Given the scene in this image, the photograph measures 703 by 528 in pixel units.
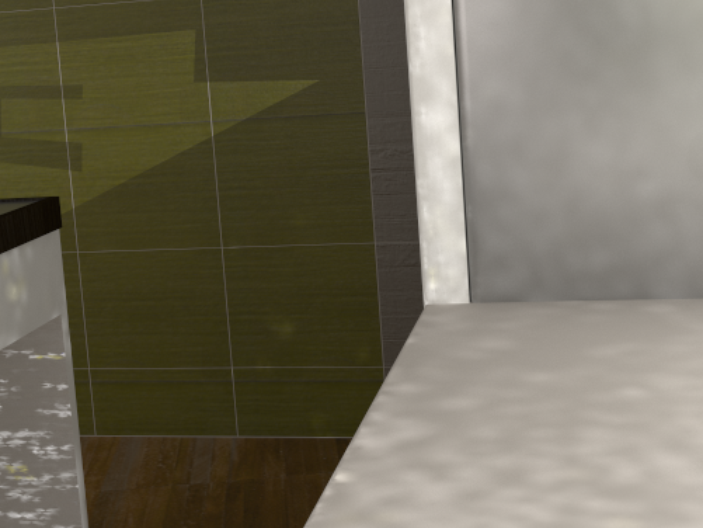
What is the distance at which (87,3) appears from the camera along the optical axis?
4.08m

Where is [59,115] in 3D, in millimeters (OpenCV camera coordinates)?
(-996, -504, 4182)

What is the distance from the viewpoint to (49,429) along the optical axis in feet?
6.96

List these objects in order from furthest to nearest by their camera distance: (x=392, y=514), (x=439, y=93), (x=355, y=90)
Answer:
(x=355, y=90) > (x=439, y=93) > (x=392, y=514)

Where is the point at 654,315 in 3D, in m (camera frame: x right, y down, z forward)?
(0.29, 0.05, 1.23)

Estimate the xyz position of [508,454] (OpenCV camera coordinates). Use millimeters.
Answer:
(109, 132, 887)

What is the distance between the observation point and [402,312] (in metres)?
4.10

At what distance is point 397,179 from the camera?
4.01 meters

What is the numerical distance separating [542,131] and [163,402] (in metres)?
3.22

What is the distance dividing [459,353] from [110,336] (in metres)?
3.30

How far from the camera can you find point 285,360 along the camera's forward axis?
13.8 ft

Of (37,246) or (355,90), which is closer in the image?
(37,246)

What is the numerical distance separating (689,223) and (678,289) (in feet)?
0.23

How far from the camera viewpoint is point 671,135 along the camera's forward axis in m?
1.26

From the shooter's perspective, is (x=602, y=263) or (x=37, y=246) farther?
(x=37, y=246)

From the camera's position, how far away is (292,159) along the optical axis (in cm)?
406

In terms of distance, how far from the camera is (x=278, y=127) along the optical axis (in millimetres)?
4046

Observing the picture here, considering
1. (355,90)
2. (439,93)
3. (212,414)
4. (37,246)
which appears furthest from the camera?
(212,414)

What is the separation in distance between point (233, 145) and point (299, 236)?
372 millimetres

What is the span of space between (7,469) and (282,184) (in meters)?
2.06

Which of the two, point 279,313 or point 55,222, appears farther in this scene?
point 279,313

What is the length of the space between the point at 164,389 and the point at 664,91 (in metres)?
3.27

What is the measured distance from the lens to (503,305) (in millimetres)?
1314
